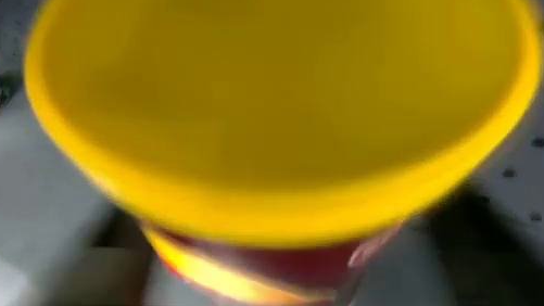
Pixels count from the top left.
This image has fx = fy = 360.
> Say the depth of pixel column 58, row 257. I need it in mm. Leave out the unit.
237
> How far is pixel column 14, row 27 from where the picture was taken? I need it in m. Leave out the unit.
0.299
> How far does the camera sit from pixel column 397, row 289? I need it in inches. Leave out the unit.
8.7
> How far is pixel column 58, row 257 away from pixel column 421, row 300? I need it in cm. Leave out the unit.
23.7
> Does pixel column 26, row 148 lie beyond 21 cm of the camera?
yes
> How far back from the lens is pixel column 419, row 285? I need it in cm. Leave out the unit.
22.3
